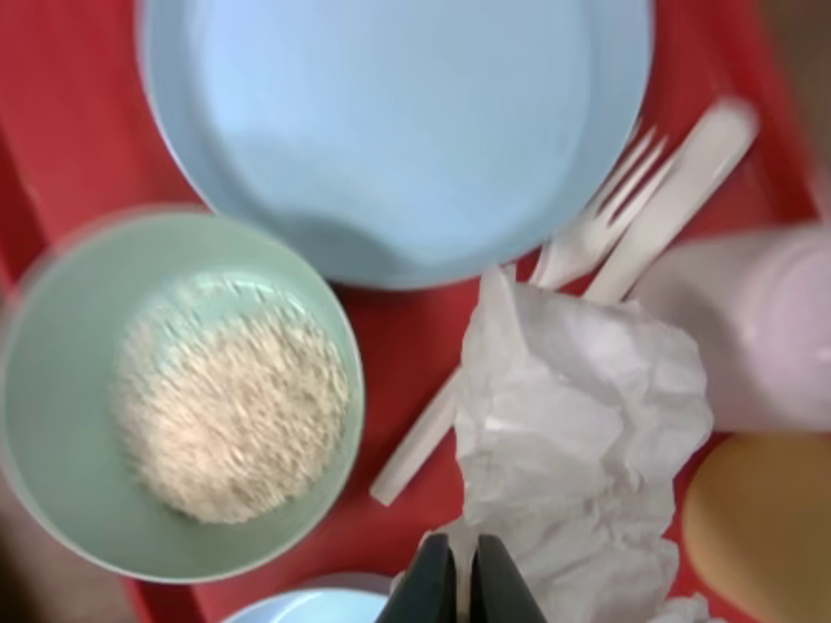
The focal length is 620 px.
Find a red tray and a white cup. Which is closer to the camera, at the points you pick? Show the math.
Red tray: pixel (23, 65), depth ~ 24.4 cm
White cup: pixel (801, 302), depth ~ 16.3 cm
Depths: 16.3 < 24.4
Closer: white cup
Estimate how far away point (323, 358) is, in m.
0.24
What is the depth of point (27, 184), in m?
0.24
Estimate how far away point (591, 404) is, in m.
0.12
